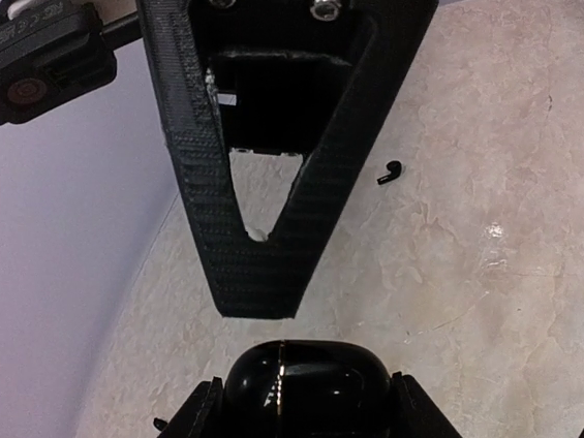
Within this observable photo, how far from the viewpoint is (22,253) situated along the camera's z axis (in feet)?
1.62

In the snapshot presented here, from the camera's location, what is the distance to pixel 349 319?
313mm

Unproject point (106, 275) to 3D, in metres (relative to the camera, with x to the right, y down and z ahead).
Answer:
(-0.339, 0.103, 0.607)

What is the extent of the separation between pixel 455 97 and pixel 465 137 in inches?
2.59

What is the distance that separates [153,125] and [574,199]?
2.244ft

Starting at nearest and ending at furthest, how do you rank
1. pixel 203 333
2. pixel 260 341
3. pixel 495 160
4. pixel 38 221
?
pixel 495 160
pixel 260 341
pixel 203 333
pixel 38 221

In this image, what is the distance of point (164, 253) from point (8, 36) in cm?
53.3

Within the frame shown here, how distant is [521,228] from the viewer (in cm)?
25.2

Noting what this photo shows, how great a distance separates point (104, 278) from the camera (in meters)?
0.60

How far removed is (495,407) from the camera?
0.654ft

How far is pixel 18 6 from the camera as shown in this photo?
0.275 ft

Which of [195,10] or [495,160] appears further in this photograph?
[495,160]

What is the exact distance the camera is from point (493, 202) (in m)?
0.28

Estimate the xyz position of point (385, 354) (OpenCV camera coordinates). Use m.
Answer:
(0.075, 0.110, 0.276)

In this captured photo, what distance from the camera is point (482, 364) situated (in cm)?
22.2

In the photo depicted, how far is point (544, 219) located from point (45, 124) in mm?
700

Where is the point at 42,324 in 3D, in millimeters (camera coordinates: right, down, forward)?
(-433, 184, 514)

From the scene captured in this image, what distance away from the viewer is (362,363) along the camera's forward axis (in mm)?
80

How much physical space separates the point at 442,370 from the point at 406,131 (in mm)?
257

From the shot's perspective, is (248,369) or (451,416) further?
(451,416)

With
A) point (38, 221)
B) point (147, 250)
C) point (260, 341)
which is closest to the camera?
point (260, 341)

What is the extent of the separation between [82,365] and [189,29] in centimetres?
69.0

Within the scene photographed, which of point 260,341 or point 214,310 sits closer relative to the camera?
point 260,341
